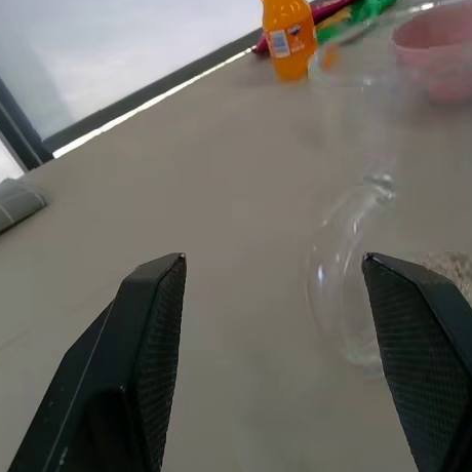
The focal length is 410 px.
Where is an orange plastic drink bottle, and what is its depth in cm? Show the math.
Position in the image: (287, 25)
Opposite edges: (266, 36), (314, 26)
Apparent size = √((314 - 266)² + (36 - 26)²) = 49 px
Actual size ≈ 5.9 cm
Depth = focal length · actual size / apparent size = 410 · 5.9 / 49 = 49.4 cm
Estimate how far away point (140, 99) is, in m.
0.79
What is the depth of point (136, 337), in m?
0.07
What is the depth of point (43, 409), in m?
0.06
